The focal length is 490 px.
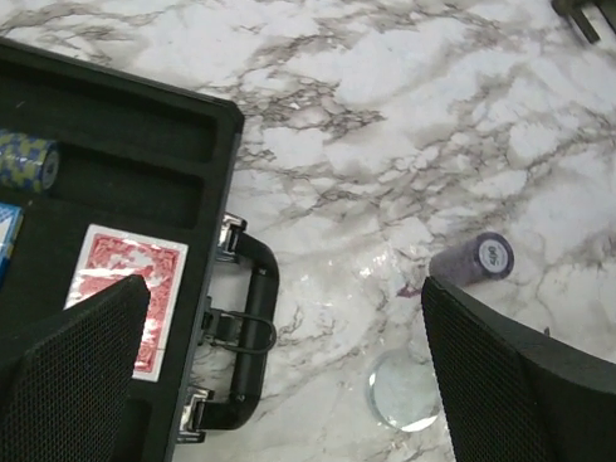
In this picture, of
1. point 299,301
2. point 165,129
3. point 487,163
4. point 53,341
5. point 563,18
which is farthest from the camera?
point 563,18

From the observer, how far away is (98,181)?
354mm

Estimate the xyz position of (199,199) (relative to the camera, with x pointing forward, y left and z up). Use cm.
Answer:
(35.8, 7.9, 2.3)

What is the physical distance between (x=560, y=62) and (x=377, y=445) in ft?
1.56

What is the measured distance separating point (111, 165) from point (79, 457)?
0.930ft

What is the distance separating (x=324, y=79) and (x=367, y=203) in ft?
0.42

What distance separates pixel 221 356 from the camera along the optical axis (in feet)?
1.24

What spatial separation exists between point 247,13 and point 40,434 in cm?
45.4

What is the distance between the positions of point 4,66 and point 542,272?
1.630 feet

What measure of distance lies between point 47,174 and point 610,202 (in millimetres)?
548

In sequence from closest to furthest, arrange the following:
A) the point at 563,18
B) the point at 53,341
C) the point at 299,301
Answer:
the point at 53,341 → the point at 299,301 → the point at 563,18

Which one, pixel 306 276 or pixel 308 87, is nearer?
pixel 306 276

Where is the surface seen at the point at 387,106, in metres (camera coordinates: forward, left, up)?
(0.487, -0.079, 0.123)

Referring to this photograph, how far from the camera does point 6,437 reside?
0.262ft

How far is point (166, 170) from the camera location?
1.160 ft

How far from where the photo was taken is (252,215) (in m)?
0.42

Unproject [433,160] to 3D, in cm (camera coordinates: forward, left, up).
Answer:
(48.5, -12.3, 6.9)

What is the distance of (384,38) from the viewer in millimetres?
509

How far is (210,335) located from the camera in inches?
13.49

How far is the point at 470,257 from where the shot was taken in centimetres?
39.1

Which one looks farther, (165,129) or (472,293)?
(472,293)

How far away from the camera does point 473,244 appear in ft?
1.29

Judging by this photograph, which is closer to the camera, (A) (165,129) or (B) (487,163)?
(A) (165,129)
